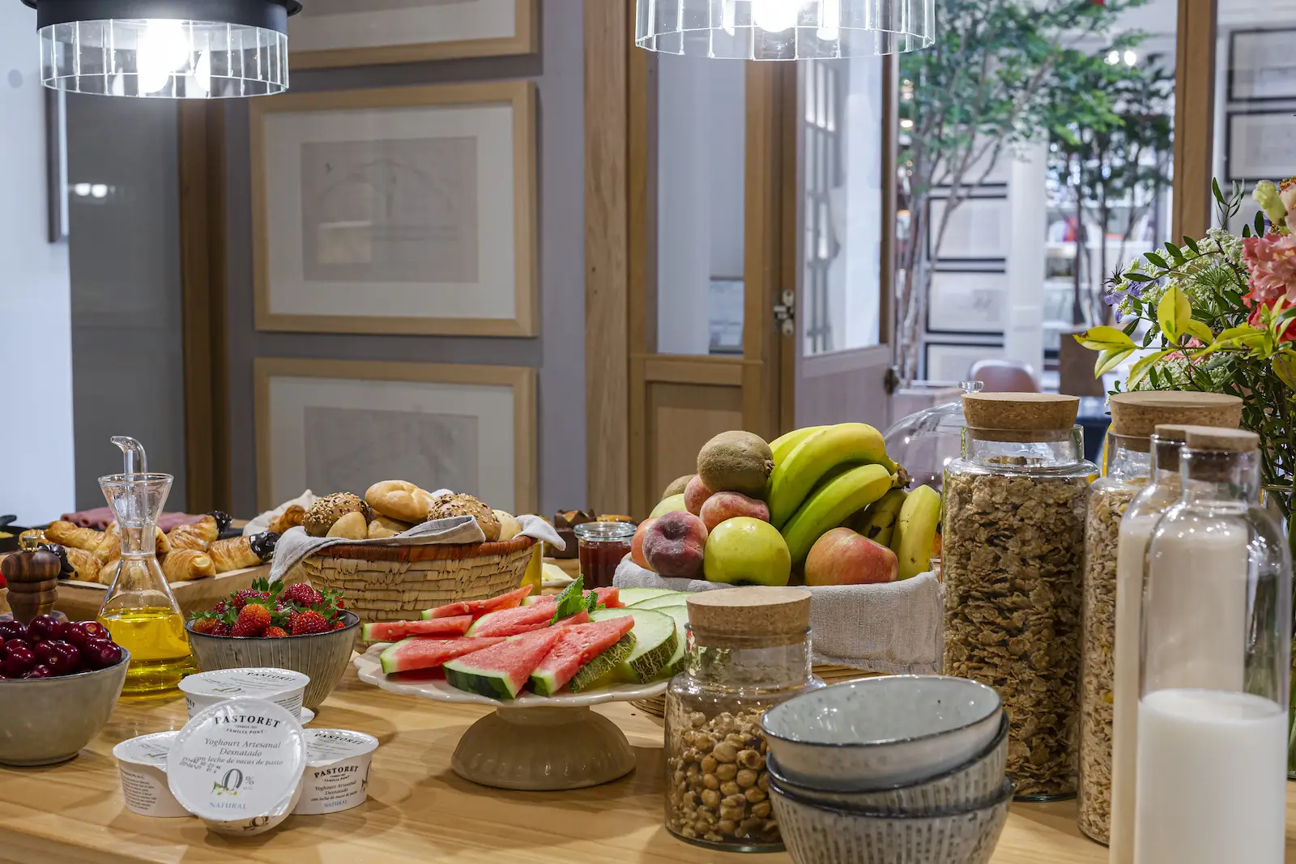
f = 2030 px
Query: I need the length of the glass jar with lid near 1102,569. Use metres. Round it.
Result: 0.3
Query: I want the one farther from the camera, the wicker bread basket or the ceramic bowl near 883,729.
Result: wicker bread basket
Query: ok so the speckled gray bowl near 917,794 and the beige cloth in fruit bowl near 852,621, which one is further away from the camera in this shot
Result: beige cloth in fruit bowl
